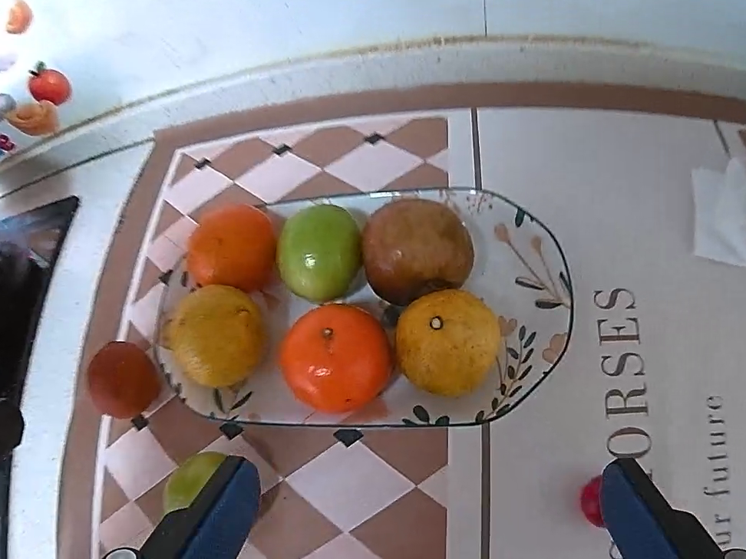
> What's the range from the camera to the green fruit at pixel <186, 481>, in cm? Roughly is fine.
Looks like 24 cm.
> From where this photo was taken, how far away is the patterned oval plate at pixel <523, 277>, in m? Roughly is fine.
0.30 m.
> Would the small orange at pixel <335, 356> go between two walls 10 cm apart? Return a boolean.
true
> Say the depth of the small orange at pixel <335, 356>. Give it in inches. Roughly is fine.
Somewhere near 10 in.
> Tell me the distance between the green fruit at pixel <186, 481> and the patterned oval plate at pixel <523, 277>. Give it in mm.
Around 239 mm.
